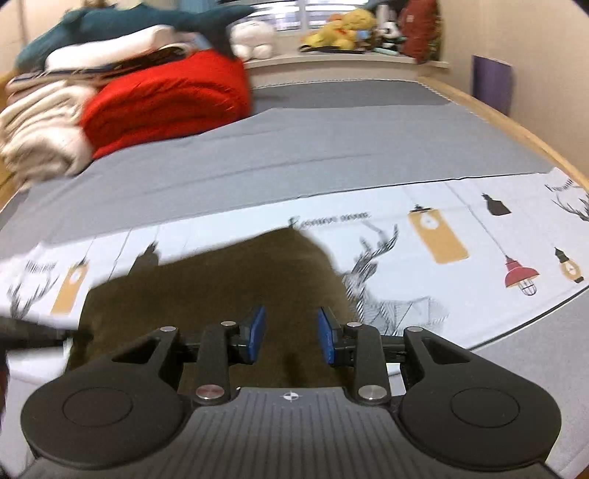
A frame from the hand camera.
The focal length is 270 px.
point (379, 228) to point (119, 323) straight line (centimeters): 36.2
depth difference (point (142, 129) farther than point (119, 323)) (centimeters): 51.7
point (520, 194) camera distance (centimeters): 42.7
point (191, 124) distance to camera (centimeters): 74.6
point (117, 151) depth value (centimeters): 75.9
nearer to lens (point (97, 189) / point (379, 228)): point (379, 228)
